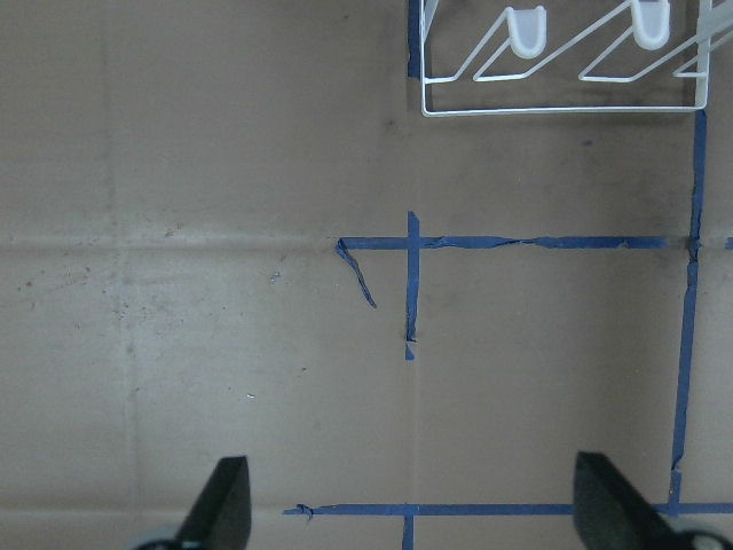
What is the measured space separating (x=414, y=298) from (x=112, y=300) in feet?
0.850

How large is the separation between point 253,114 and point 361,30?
11.1 cm

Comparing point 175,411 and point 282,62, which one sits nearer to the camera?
point 282,62

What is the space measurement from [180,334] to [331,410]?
14.7 centimetres

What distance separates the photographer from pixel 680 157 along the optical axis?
443 mm

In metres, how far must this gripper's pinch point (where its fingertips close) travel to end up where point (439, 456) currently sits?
0.335

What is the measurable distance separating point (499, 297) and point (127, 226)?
32.2 centimetres

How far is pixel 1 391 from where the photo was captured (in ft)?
1.535

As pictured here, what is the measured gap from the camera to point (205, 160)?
444 millimetres

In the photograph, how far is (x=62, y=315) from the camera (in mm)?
460

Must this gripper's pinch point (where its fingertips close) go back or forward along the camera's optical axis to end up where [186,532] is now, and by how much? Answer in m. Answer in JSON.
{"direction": "back", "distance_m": 0.049}

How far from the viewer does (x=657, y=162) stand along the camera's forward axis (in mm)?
444

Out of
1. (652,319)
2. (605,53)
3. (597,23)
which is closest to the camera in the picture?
(605,53)

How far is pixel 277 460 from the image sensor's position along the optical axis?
47.5 centimetres

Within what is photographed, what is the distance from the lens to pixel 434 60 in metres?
0.434

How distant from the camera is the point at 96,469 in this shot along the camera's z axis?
1.564 feet

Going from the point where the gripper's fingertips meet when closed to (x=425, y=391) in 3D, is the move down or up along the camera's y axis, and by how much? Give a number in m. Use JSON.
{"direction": "down", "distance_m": 0.044}

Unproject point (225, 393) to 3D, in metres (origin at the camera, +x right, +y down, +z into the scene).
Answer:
(-0.126, 0.104, 0.468)

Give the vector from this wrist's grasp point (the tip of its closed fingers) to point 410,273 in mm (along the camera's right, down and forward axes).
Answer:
(24, -59, 295)

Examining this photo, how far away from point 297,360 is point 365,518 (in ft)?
0.520

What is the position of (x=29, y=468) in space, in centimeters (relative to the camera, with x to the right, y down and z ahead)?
(-30.6, 17.4, 47.7)

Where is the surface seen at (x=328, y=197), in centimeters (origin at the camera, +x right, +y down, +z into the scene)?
(-3.4, -6.5, 44.8)

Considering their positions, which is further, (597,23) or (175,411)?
(175,411)

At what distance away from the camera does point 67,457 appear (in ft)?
1.560

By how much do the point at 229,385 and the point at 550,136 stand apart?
346mm

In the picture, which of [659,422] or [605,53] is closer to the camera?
[605,53]

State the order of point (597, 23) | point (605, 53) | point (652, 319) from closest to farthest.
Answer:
point (605, 53), point (597, 23), point (652, 319)
